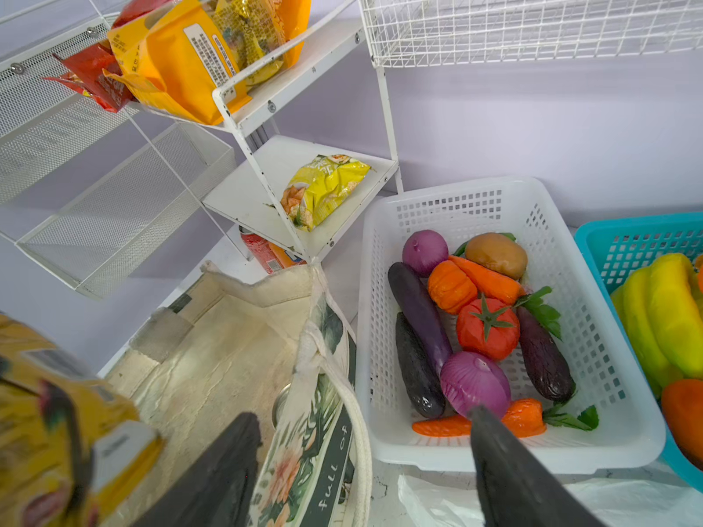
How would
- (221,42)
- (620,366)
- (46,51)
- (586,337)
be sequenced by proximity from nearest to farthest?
1. (221,42)
2. (620,366)
3. (586,337)
4. (46,51)

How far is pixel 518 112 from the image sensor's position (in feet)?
1.372

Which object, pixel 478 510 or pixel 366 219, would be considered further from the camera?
pixel 366 219

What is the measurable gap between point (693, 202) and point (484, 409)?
531 mm

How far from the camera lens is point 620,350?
27.1 centimetres

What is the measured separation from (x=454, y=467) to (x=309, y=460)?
132 millimetres

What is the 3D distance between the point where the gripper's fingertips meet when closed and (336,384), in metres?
0.133

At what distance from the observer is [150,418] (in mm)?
271

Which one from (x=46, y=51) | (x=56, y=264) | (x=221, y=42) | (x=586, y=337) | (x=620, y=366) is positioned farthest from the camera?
(x=56, y=264)

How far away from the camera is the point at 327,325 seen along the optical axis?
26.3cm

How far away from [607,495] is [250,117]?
0.452 metres

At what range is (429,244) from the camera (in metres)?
0.455

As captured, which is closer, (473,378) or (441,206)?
(473,378)

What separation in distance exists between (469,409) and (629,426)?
0.129 metres

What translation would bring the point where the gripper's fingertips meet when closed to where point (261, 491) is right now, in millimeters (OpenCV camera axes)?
(-51, 68, 70)

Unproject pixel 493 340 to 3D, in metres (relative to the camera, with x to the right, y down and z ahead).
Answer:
(0.168, 0.085, 0.347)

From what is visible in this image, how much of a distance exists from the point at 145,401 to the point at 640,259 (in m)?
0.572

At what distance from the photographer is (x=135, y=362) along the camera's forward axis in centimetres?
25.6

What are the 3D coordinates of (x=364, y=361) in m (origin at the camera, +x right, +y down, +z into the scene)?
(0.015, 0.104, 0.339)

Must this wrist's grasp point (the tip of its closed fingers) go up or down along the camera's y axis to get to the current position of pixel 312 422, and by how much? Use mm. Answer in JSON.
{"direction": "down", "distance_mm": 60}

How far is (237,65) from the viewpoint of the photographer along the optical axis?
241 millimetres

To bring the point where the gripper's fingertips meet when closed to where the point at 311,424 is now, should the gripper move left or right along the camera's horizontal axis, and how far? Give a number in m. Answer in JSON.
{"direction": "left", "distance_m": 0.030}

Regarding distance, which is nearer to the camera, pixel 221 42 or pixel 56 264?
pixel 221 42

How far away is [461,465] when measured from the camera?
26.0 centimetres

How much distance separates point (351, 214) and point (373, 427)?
0.239 m

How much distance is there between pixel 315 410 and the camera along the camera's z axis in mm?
220

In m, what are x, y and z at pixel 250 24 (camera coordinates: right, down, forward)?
(-0.082, -0.183, 0.238)
